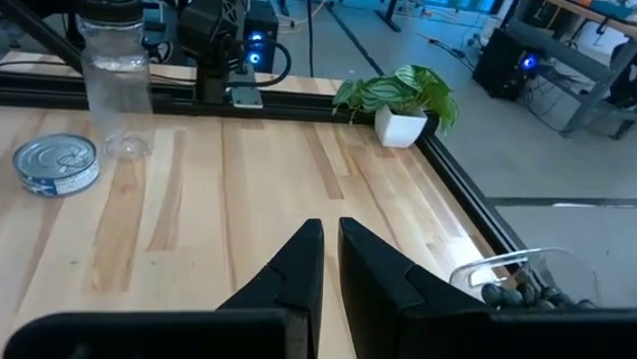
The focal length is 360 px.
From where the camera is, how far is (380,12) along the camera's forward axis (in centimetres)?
473.3

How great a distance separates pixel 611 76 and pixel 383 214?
10.172 feet

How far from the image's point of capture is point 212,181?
1.597 ft

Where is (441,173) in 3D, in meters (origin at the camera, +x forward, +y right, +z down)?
(0.609, 0.203, -0.009)

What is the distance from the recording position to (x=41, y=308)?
0.31 metres

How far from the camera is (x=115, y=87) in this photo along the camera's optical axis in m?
0.42

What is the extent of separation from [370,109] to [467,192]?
0.21 metres

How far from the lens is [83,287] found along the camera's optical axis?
1.100 feet

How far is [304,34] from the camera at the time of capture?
3.64 metres

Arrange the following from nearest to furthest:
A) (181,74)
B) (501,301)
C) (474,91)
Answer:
(501,301) < (181,74) < (474,91)

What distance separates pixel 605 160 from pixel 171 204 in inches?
130.13

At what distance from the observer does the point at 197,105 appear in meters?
0.59

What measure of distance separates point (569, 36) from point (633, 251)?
2.04 m

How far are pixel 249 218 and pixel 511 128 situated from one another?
2.94 meters

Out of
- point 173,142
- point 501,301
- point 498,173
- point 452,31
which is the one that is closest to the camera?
point 501,301

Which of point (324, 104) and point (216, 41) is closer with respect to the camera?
point (216, 41)

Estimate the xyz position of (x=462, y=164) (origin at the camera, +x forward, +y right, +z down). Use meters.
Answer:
(2.324, 0.902, -0.092)

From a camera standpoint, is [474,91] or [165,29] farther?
[474,91]

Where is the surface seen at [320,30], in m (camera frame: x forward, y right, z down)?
(3.803, 0.016, -1.562)

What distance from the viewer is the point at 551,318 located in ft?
0.12

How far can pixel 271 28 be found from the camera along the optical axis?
2236 mm

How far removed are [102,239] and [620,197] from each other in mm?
2978

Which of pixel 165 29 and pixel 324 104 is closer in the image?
pixel 324 104
